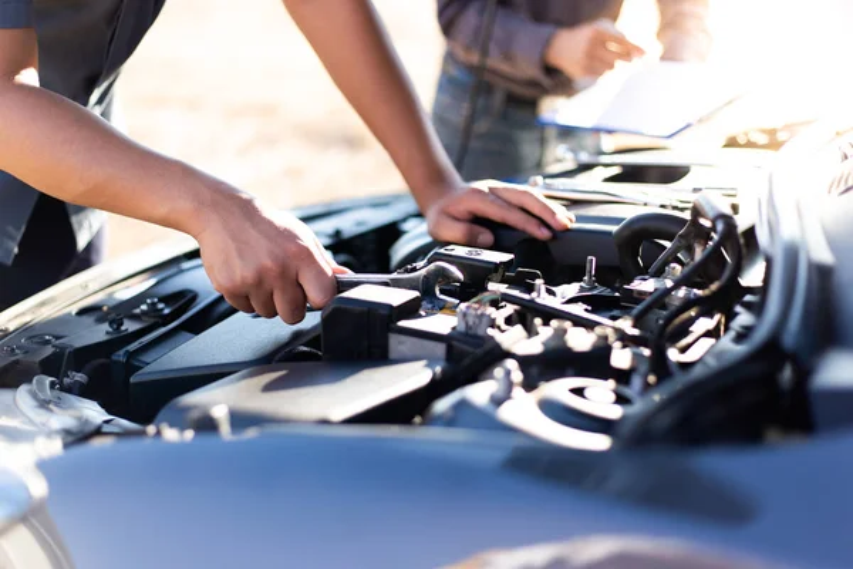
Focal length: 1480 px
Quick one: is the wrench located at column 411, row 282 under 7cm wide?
yes
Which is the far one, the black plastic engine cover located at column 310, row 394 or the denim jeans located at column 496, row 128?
Measured from the camera, the farther of the black plastic engine cover located at column 310, row 394 and the denim jeans located at column 496, row 128 is the denim jeans.
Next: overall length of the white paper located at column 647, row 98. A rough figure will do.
Based on the photo, the length of the white paper located at column 647, row 98 is estimated at 29cm.
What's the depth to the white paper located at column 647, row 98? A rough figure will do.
The white paper located at column 647, row 98 lies at roughly 206cm from the camera.
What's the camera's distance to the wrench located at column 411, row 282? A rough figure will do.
The camera is separated from the wrench located at column 411, row 282 by 158cm.
